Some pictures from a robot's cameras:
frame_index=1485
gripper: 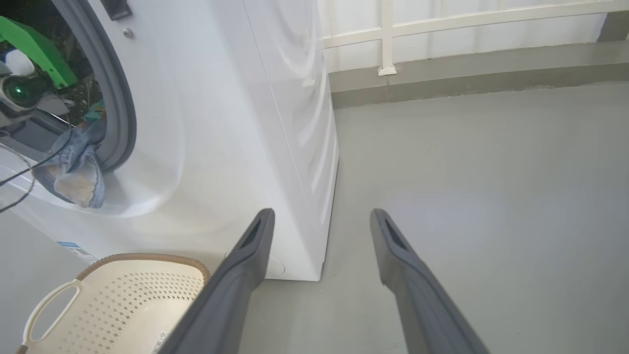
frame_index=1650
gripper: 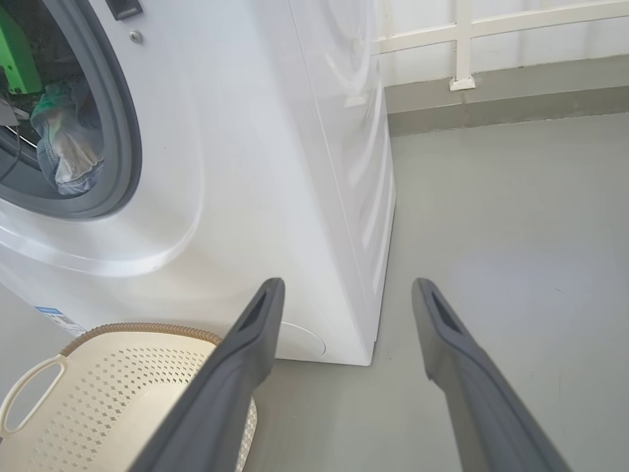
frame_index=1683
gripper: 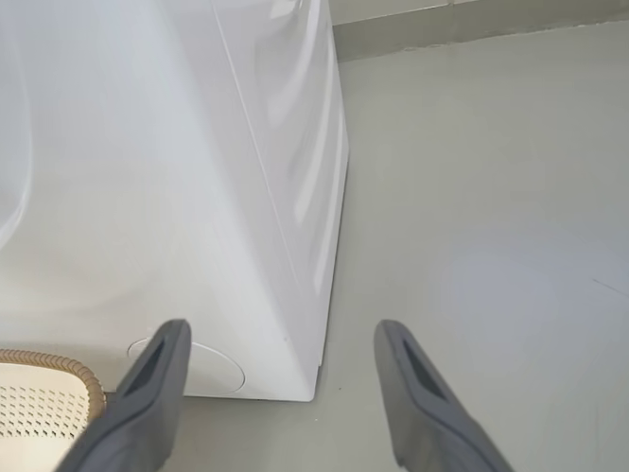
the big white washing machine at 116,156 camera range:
222 mm
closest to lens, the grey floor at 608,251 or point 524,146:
the grey floor at 608,251
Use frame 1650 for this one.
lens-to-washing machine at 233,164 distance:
234 mm
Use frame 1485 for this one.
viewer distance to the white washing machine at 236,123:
215 mm
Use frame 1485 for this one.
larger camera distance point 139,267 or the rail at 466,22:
the rail at 466,22
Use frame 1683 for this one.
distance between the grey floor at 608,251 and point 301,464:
358 mm
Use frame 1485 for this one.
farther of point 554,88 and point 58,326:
point 554,88
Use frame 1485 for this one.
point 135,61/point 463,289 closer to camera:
point 135,61
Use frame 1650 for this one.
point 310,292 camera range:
323 mm
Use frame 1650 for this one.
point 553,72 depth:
781 mm
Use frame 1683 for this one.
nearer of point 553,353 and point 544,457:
point 544,457
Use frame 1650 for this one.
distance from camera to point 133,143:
270 mm
